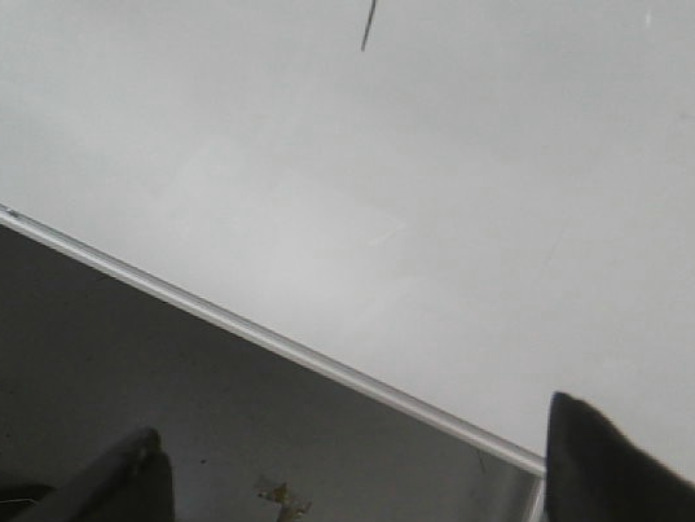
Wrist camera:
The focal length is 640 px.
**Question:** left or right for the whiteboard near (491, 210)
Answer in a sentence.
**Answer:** The answer is right.

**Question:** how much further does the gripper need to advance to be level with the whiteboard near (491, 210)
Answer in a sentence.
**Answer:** It's 0.252m.

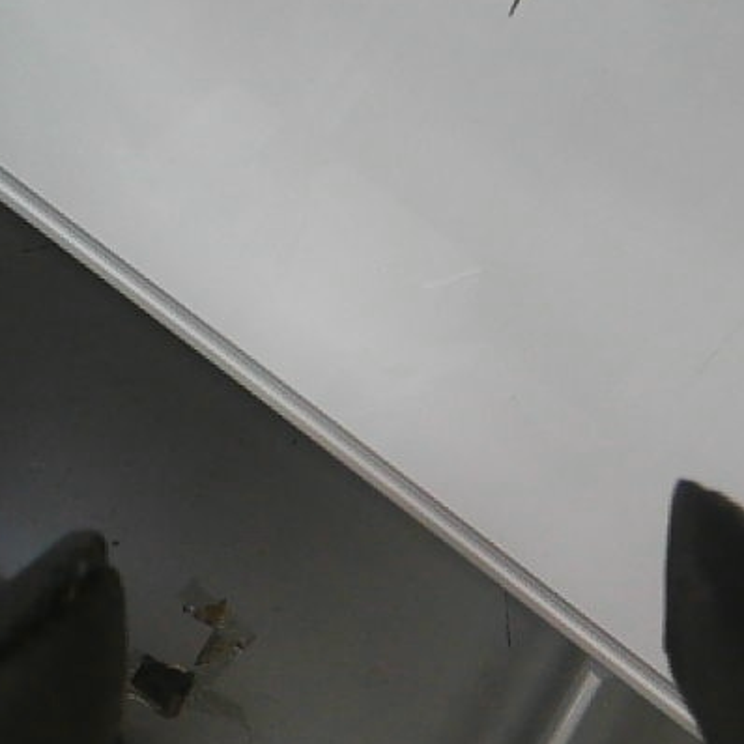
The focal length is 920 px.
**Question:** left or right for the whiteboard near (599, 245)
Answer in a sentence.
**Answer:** The answer is right.

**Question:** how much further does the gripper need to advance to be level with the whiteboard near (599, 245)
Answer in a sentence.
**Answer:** It's 0.253m.

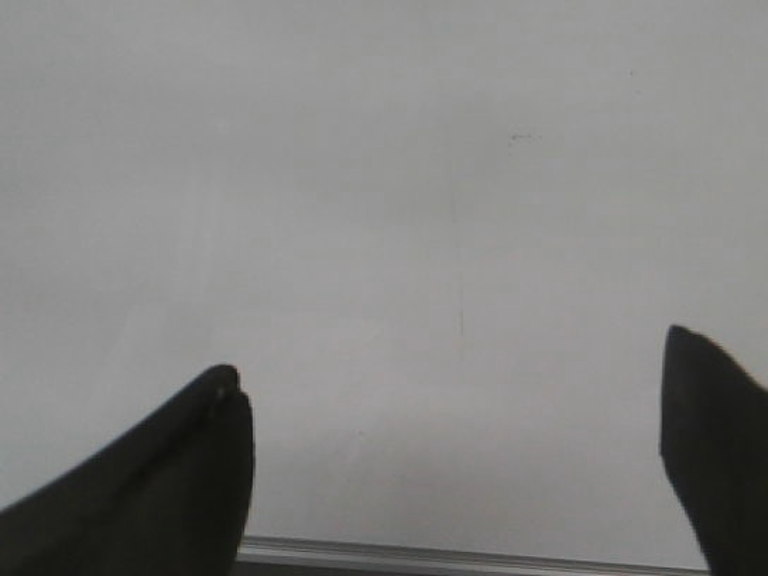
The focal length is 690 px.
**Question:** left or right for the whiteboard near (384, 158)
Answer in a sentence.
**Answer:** The answer is left.

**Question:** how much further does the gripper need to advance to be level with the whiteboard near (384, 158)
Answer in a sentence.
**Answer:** It's 0.203m.

